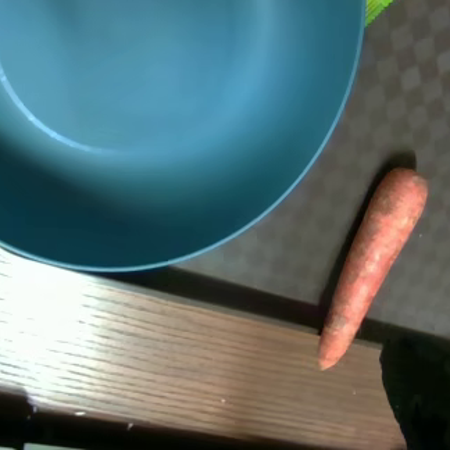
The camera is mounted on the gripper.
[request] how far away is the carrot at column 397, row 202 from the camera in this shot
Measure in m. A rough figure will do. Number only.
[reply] 0.26
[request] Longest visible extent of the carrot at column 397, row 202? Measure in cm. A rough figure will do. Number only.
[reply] 12
